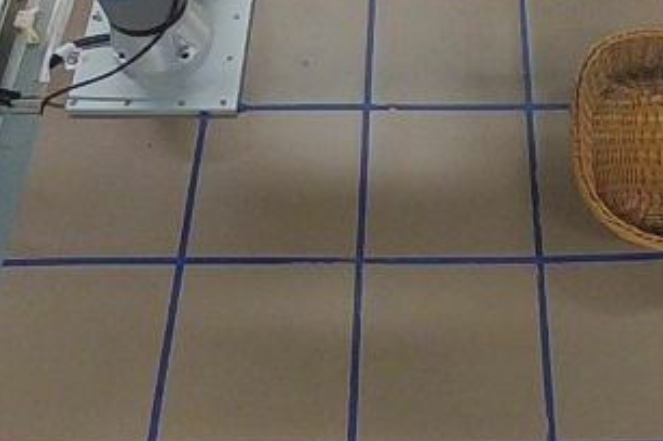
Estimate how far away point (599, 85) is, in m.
1.168
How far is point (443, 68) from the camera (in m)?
1.220
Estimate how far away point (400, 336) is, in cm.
101.6
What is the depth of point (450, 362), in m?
0.999
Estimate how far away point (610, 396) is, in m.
0.975
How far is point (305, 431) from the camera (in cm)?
95.8
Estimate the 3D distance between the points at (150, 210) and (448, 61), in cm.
48.3
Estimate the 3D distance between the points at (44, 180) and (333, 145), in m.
0.408
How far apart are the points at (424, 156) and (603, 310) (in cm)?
32.6
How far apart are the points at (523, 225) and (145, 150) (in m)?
0.553
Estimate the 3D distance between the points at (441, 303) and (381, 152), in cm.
24.1
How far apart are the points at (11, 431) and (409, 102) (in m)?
0.660
